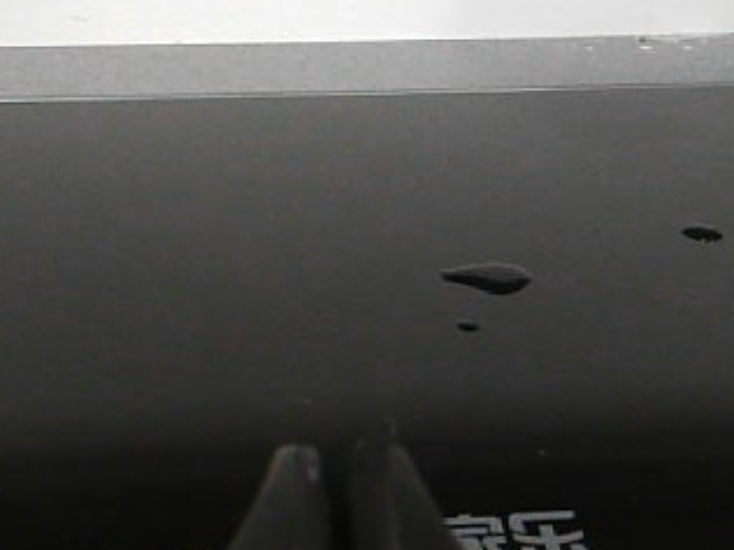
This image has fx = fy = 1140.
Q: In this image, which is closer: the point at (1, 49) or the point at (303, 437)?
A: The point at (303, 437) is closer.
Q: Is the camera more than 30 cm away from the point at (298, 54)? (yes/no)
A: yes
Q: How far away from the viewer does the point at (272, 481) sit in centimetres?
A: That's 9.9 cm.
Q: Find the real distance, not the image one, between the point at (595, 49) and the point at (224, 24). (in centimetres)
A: About 17.8 cm, straight-line.
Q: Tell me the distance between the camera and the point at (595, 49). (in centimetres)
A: It's 54.1 cm away.
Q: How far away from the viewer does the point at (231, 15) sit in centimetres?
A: Somewhere near 53.8 cm.
